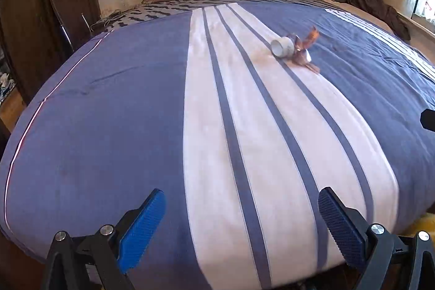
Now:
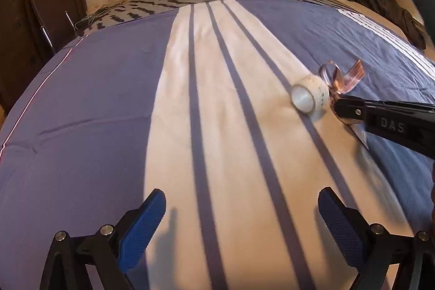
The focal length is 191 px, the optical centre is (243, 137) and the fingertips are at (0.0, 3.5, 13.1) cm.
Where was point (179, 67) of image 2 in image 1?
[200, 43]
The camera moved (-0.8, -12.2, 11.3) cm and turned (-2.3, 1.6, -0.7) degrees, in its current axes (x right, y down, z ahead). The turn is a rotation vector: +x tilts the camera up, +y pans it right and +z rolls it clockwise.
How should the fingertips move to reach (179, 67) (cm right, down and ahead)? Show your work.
Match in image 1: (200, 43)
Lens distortion: too large to triangulate
Depth by eye ≈ 24.9 cm
Right of the camera ≈ -9.3 cm
Down from the camera ≈ -10.0 cm
From the fingertips = (right, down, depth) - fingertips = (-9.3, -10.0, 24.9) - (0.0, 3.5, 13.1) = (-9.3, -13.5, 11.8) cm
Between the fingers? no
